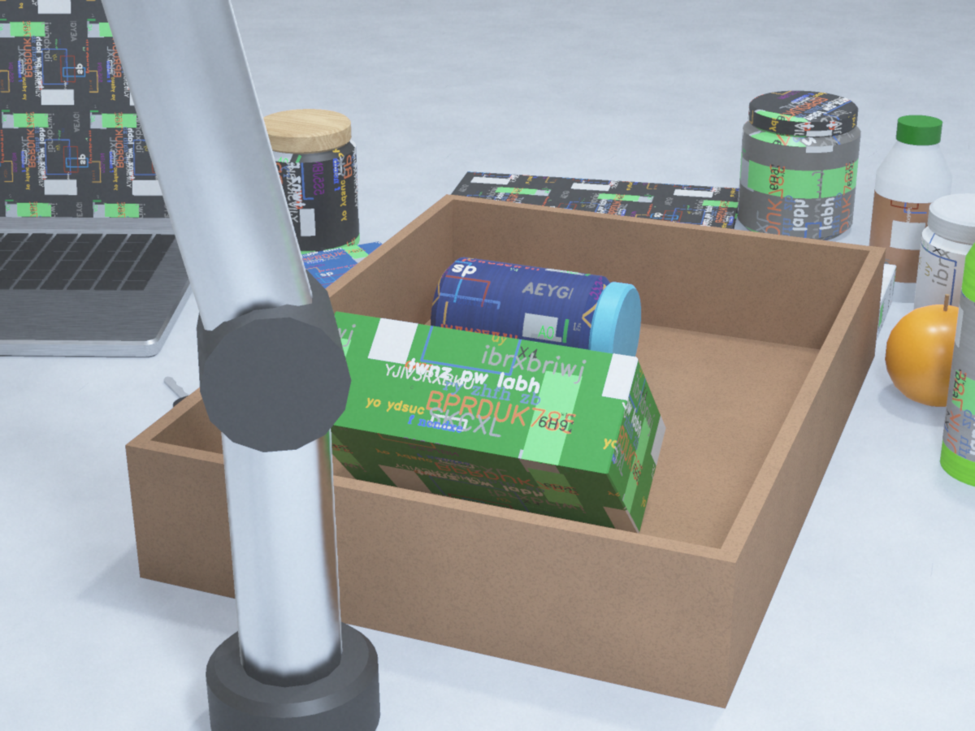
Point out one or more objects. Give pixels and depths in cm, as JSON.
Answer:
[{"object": "bottle", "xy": [908, 197], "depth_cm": 109.7}]

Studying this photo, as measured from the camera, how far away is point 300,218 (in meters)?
1.18

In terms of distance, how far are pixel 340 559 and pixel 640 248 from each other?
393 mm

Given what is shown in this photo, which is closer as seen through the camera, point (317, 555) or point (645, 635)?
point (317, 555)

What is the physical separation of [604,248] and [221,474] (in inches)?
15.64

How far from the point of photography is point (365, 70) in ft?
5.65

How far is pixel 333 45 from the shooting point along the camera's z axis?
71.70 inches

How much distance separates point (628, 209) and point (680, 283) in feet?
0.73

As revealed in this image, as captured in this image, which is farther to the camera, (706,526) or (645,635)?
(706,526)

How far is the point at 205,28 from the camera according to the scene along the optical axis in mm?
554

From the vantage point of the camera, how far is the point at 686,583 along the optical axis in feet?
2.27

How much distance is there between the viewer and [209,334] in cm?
60.7

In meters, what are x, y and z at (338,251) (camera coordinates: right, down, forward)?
(-0.106, -0.081, 1.151)

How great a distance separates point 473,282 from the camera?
3.248 feet

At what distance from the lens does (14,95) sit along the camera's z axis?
122.7 centimetres

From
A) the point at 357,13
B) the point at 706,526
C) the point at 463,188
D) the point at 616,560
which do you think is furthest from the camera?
the point at 357,13

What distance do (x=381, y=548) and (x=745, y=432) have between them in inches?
11.23

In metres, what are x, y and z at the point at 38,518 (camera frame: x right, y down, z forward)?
(-0.240, 0.082, 0.864)
